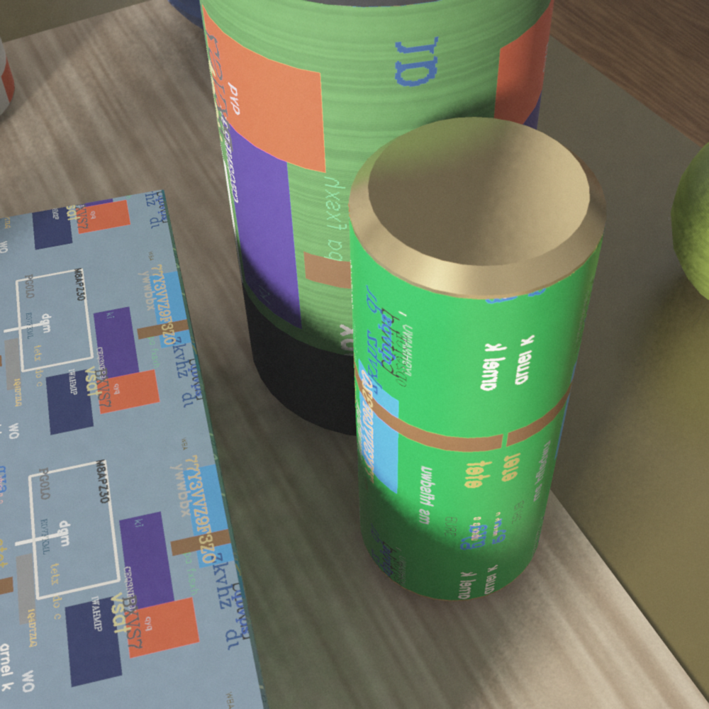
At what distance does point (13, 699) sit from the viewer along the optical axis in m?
0.22

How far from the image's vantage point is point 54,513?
0.25 metres

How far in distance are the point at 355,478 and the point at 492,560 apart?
0.06 metres

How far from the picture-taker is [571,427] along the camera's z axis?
35.1 centimetres

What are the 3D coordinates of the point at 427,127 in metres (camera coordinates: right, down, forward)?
(0.016, -0.049, 0.237)

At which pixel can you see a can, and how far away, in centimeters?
[466, 344], 22.2 centimeters

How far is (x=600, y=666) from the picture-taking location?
0.30 metres

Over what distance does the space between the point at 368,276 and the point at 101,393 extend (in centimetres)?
8.3

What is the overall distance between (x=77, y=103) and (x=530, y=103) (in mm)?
249

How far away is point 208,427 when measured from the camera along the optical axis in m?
0.26

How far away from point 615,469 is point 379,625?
0.296ft

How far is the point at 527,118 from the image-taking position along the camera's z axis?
0.913 feet

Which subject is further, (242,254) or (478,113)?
(242,254)

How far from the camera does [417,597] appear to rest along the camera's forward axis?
1.027 feet

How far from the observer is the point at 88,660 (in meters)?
0.23

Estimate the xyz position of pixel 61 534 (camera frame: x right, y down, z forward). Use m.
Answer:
(-0.065, 0.040, 0.245)

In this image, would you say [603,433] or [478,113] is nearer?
[478,113]

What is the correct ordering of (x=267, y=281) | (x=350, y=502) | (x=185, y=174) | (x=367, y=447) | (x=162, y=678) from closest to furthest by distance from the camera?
(x=162, y=678) < (x=367, y=447) < (x=267, y=281) < (x=350, y=502) < (x=185, y=174)
